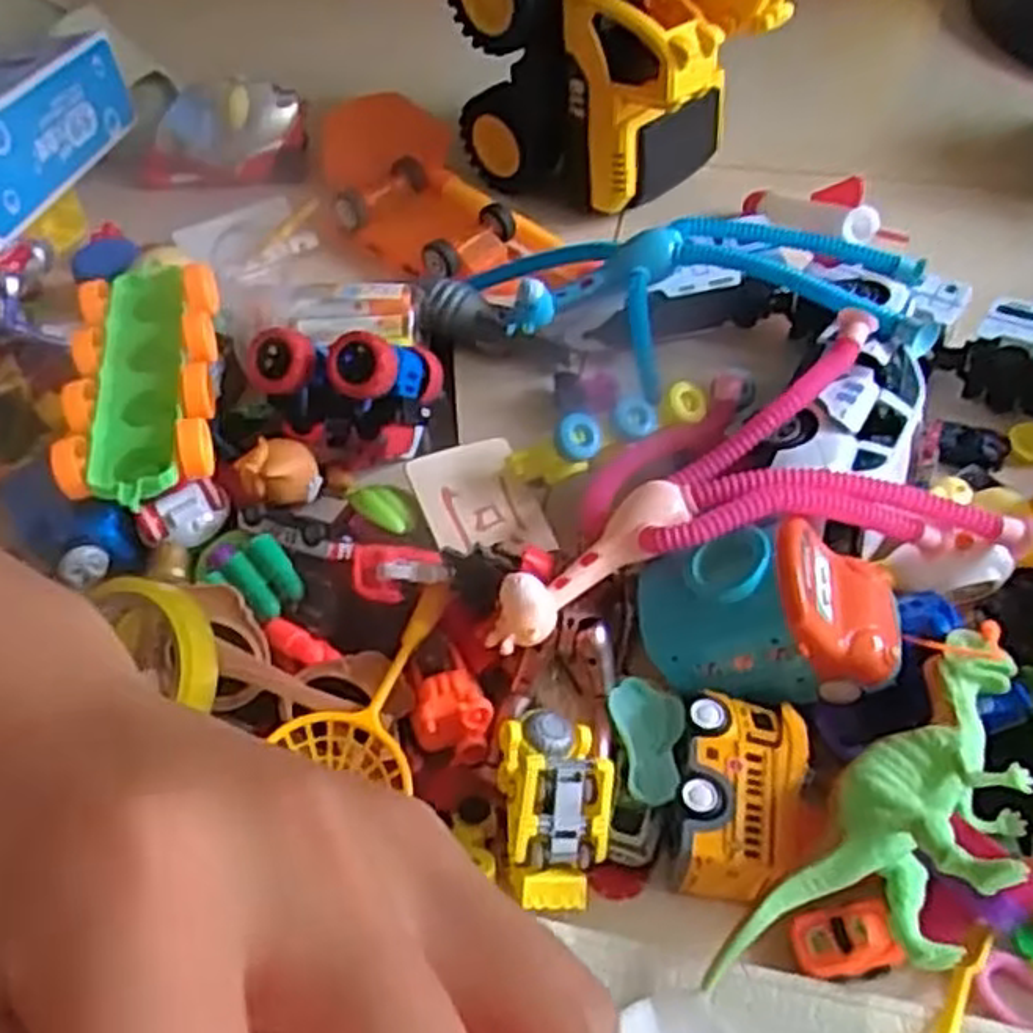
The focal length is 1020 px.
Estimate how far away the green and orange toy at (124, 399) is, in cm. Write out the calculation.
Edge pixels: (141, 260), (134, 509)
Real size ≈ 15.1 cm
Size in pixels = √((141 - 134)² + (509 - 260)²) = 249 px
Distance = focal length × real size / size in pixels = 1020 × 15.1 / 249 = 61.9 cm
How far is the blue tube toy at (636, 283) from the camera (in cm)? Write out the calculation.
Edge pixels: (507, 334), (906, 256)
Real size ≈ 26.8 cm
Size in pixels = √((906 - 507)² + (334 - 256)²) = 407 px
Distance = focal length × real size / size in pixels = 1020 × 26.8 / 407 = 67.2 cm
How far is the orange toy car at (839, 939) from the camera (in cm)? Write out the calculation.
Edge pixels: (791, 954), (890, 931)
Real size ≈ 4.4 cm
Size in pixels = √((890 - 791)² + (954 - 931)²) = 102 px
Distance = focal length × real size / size in pixels = 1020 × 4.4 / 102 = 44.0 cm
